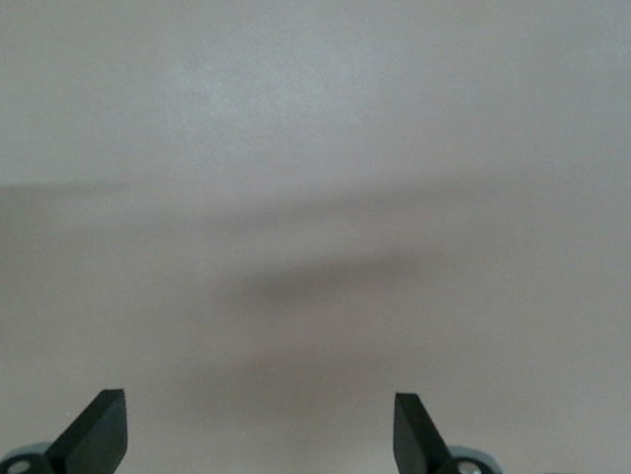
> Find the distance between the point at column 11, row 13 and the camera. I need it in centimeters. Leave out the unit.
49.4
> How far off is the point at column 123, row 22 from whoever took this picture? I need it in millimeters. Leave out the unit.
502
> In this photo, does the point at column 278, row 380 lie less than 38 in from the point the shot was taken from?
Yes.
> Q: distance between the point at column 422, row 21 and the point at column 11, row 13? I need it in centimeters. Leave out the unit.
46.4
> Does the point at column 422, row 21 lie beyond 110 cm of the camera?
No.
